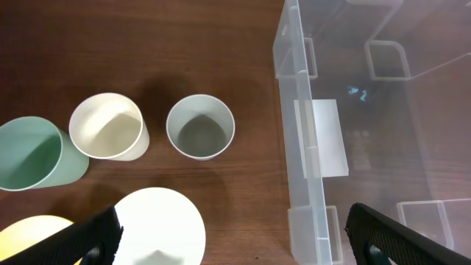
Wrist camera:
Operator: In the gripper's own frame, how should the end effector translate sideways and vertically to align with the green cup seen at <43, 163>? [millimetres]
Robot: In gripper coordinates, pointing the fingers straight at the green cup seen at <43, 163> calls for a shift of 253 mm left and 100 mm down.
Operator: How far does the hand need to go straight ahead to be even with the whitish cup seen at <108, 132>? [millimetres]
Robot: I'd say 221 mm.
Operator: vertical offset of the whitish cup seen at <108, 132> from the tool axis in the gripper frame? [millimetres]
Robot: It's 71 mm down in the gripper's frame.
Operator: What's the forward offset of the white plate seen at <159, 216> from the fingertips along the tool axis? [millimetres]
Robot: That'd be 159 mm.
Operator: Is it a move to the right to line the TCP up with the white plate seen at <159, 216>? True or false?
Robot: false
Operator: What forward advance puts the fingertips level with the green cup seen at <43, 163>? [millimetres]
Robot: About 190 mm, forward only.
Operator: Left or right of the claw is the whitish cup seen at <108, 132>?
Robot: It's left for the whitish cup seen at <108, 132>.
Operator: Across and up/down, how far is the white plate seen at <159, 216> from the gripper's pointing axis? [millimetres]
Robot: Move the gripper 100 mm left and 162 mm down.
